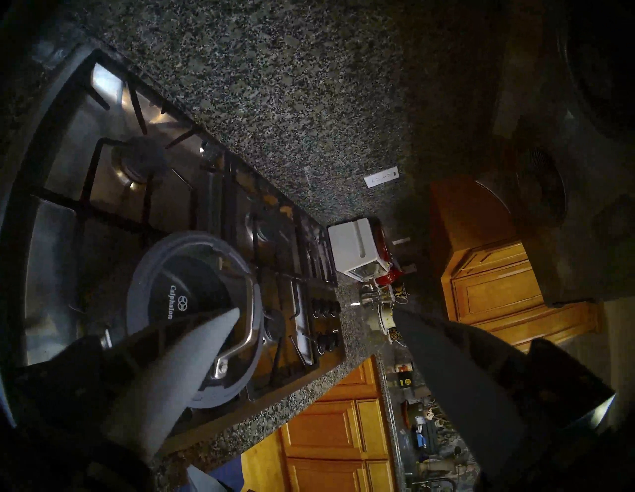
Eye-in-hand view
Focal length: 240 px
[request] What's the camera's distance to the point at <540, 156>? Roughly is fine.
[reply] roughly 18 inches
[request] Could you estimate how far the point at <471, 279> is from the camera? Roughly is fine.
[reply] roughly 55 inches
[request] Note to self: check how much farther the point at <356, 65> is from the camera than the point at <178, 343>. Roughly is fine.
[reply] roughly 14 inches
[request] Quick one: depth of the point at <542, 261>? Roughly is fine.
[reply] roughly 23 inches
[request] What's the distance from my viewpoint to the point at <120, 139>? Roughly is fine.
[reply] roughly 10 inches
